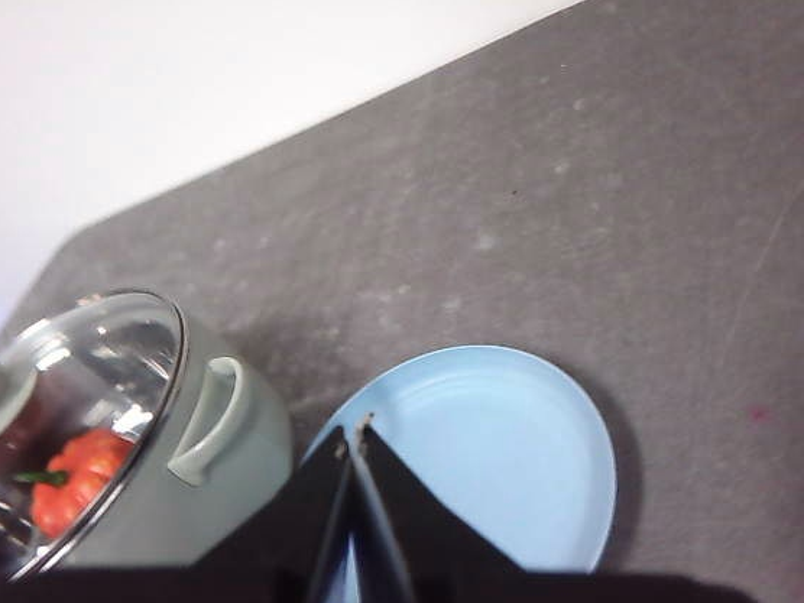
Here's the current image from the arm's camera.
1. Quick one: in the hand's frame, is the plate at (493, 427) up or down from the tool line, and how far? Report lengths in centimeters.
It's 13.4cm down in the gripper's frame.
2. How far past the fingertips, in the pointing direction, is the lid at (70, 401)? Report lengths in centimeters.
Around 32.8cm to go.
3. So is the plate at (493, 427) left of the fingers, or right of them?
Right, I think.
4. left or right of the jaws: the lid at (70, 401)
Left, that's it.
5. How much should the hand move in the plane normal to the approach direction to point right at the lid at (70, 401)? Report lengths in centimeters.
Shift 21.5cm left and 16.9cm down.
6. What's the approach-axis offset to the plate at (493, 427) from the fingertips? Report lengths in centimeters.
22.9cm along the approach axis.
